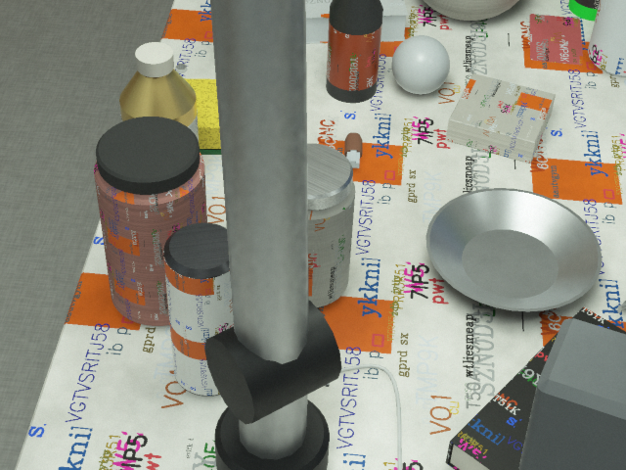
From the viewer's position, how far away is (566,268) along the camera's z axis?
0.931m

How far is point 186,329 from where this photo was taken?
78.3 centimetres

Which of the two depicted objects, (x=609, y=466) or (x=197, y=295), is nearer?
(x=609, y=466)

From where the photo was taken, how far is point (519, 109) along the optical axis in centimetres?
105.4

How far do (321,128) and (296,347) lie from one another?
1.365ft

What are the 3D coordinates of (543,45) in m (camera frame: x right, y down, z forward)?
(0.240, -0.197, 1.175)

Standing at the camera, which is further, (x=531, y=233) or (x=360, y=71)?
(x=360, y=71)

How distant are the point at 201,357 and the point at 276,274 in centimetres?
18.3

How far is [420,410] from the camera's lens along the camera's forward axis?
832mm

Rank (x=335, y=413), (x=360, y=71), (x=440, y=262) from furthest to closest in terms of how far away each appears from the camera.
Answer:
(x=360, y=71), (x=440, y=262), (x=335, y=413)

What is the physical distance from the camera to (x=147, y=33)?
7.567 ft

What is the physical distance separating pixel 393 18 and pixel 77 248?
879 mm

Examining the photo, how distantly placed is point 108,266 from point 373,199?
0.256 m

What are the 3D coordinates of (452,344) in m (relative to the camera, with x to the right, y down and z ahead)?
(0.109, 0.085, 0.879)

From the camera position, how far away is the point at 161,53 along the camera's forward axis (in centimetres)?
89.5

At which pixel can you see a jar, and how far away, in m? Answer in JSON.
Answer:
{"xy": [146, 208], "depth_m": 0.788}

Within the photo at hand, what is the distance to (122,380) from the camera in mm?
844

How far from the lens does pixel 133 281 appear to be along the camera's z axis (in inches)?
33.22
